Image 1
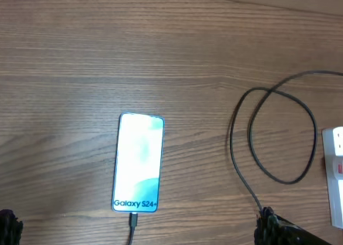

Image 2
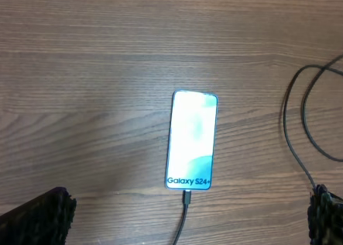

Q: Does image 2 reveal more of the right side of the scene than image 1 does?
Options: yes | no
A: no
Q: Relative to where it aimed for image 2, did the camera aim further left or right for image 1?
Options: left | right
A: right
